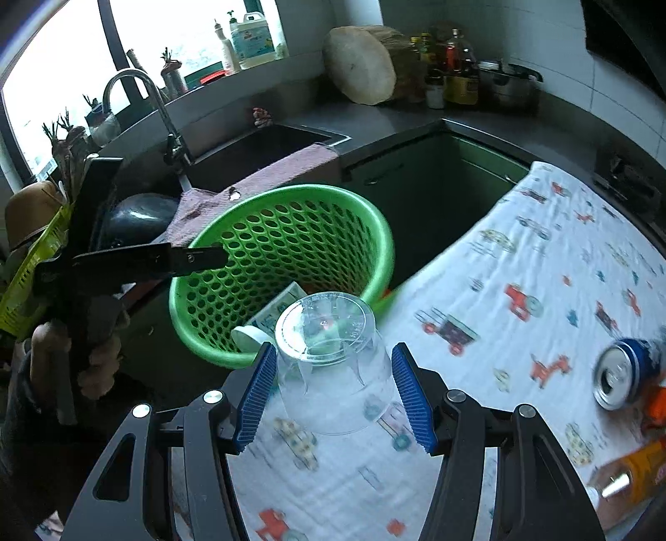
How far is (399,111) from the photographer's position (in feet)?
2.006

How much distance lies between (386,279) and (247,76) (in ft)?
2.802

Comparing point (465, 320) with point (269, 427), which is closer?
point (269, 427)

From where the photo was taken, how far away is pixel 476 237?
0.830 feet

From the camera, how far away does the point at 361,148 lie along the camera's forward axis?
0.476 m

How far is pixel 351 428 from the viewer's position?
11.3 centimetres

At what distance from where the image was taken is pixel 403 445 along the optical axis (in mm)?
150

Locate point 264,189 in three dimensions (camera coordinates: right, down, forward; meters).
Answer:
(-0.119, -0.165, 0.419)

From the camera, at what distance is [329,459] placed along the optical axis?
0.153 meters

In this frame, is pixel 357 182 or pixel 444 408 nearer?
pixel 444 408

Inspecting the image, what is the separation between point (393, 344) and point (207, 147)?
33.07 inches

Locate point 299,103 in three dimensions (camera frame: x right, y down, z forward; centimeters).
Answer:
(-11.9, -65.8, 76.8)

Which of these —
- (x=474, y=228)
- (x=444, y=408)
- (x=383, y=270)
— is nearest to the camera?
(x=444, y=408)

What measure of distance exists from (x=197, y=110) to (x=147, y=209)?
39.7 cm

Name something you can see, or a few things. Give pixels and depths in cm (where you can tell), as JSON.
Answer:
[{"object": "orange wrapper", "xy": [658, 404]}, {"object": "blue can", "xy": [624, 375]}, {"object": "orange bottle", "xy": [637, 466]}, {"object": "lid", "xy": [250, 337]}, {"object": "cartoon-print tablecloth", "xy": [541, 250], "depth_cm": 22.3}, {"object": "clear plastic cup", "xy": [333, 371]}]

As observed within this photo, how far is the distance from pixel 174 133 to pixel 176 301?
59.5 centimetres

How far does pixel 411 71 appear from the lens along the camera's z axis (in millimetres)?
495

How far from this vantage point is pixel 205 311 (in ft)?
1.020
